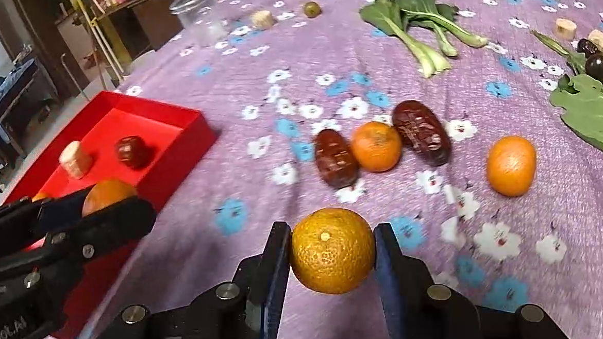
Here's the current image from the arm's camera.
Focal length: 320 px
Query: If you average the pixel positions of the dark round fruit at pixel (595, 66) and the red date at pixel (417, 124), is the result to the left or right of the red date at pixel (417, 124)?
Result: Right
Query: If the robot finishes with the red date at pixel (417, 124) and moves on to the dark round fruit at pixel (595, 66), is its sideways motion in the image to the right or left?
Result: Right
Query: If you read the image row by row starting at the top edge, which of the red date at pixel (417, 124) or the dark round fruit at pixel (595, 66) comes up first?
Result: The dark round fruit
